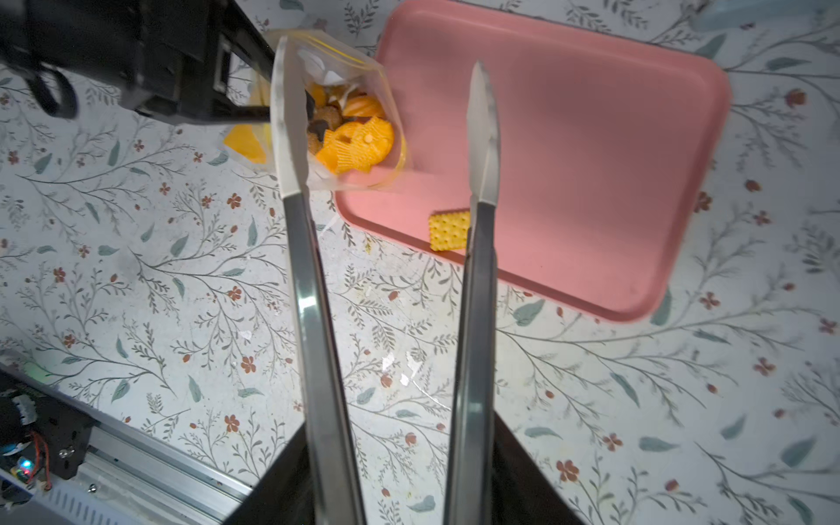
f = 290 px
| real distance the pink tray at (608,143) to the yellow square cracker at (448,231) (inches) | 6.3 |
